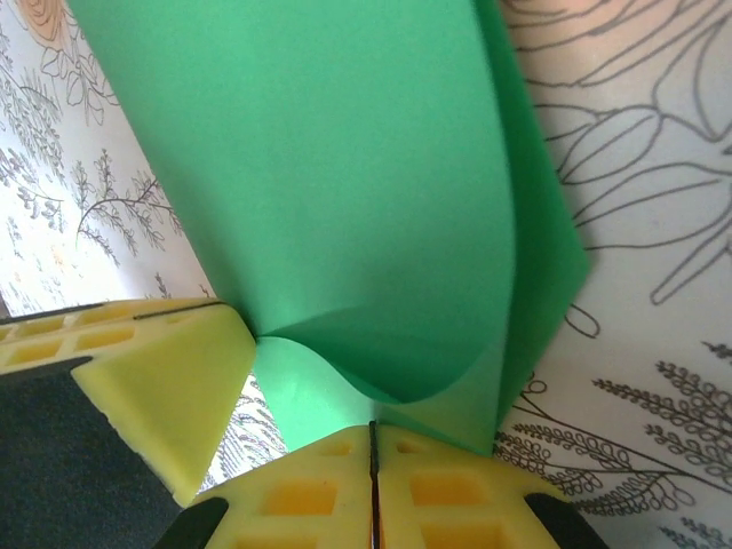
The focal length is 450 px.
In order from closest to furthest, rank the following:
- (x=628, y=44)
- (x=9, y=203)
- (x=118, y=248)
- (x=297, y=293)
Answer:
(x=628, y=44), (x=297, y=293), (x=118, y=248), (x=9, y=203)

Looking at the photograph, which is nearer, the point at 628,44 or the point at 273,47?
the point at 628,44

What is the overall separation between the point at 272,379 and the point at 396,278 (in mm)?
57

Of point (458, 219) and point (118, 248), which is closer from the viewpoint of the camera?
point (458, 219)

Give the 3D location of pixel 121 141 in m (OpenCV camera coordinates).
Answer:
(-0.069, -0.037, 0.123)

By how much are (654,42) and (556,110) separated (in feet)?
0.03

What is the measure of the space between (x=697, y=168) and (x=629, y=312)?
0.056 ft

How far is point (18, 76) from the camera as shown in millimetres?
159

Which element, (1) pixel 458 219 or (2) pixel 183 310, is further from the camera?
(2) pixel 183 310

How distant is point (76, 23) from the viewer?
0.12 m

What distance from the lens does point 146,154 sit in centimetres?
11.5

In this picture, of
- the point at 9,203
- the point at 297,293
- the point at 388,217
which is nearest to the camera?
the point at 388,217

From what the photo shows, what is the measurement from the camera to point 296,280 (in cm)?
9.2

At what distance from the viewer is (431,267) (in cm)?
6.7

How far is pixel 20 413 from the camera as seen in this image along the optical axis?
0.07m

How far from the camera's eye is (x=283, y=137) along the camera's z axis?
7.8cm

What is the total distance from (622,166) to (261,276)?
7.5 cm

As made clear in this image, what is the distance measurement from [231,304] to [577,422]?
0.276ft

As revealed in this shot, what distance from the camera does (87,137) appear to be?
13.9 cm

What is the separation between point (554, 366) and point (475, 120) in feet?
0.11

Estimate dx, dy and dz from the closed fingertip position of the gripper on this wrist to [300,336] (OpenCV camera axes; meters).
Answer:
(-0.016, -0.022, 0.006)

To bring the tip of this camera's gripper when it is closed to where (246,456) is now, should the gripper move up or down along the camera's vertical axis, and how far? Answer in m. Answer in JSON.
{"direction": "down", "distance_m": 0.026}

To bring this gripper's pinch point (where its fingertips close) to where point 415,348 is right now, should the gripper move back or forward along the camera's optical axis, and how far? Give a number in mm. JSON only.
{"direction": "back", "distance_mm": 17}

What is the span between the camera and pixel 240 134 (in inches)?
3.36

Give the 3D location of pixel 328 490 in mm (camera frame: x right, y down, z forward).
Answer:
(-6, 33, 69)

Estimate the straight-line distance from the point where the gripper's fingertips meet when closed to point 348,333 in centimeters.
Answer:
2.5

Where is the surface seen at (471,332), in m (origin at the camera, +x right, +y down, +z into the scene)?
(0.015, 0.009, 0.067)
